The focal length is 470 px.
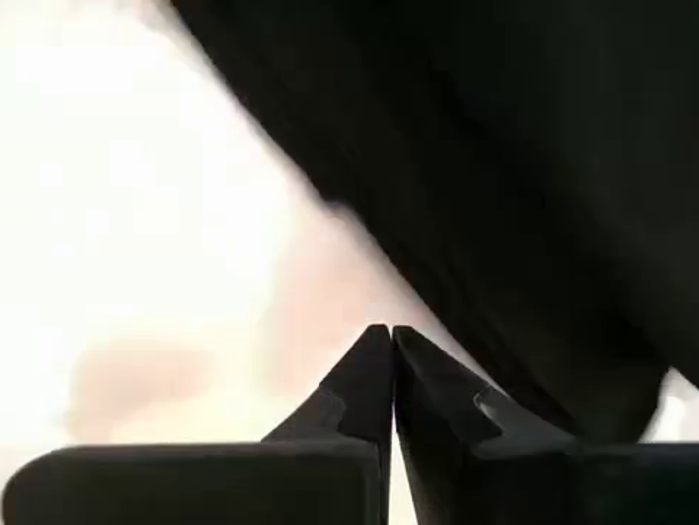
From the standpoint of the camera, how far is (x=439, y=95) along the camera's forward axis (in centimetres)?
16.9

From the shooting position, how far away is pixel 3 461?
141mm

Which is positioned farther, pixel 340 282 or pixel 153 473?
pixel 340 282

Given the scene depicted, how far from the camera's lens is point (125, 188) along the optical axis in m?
0.145

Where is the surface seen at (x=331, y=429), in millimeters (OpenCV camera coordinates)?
(-2, 22, 61)

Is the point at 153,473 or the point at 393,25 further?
the point at 393,25

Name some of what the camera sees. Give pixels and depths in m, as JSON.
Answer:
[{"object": "cloth", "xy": [532, 175], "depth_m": 0.179}]

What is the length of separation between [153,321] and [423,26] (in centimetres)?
13.6

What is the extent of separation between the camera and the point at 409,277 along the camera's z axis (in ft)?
0.565

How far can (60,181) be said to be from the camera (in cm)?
14.0

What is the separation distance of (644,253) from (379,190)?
4.41 inches

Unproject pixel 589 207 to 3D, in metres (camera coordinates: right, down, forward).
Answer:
(0.092, -0.021, 0.181)

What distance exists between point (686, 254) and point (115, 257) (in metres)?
0.218

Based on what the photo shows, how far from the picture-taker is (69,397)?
14.4cm

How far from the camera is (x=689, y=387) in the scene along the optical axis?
0.687 ft

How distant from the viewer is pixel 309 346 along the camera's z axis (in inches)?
6.48

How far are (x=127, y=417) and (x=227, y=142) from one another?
0.309ft
